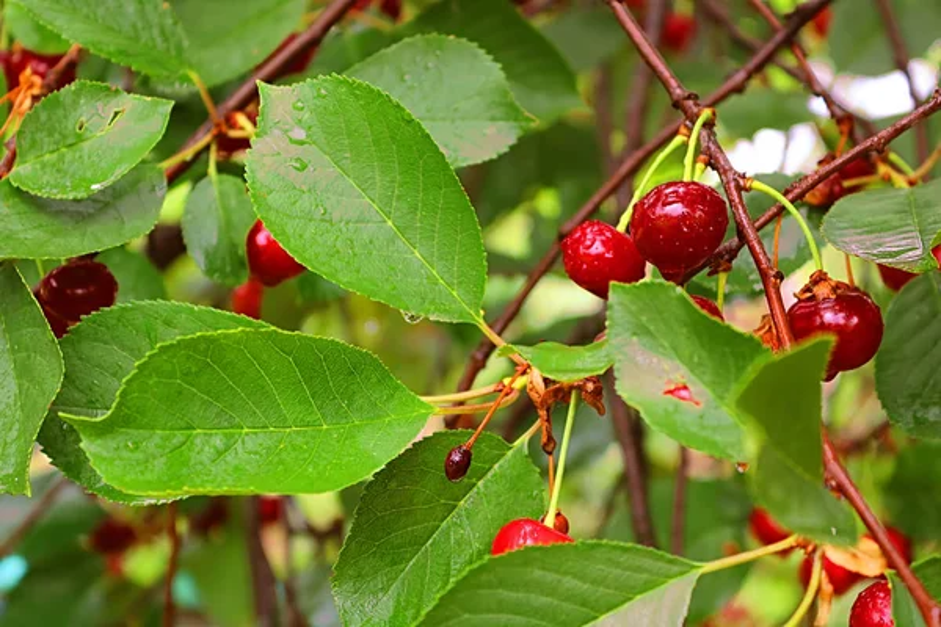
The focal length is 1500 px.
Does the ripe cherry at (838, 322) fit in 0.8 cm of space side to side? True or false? false
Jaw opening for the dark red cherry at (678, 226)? It measures about 1.9 cm.
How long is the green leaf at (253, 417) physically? Probably 6.3 cm.
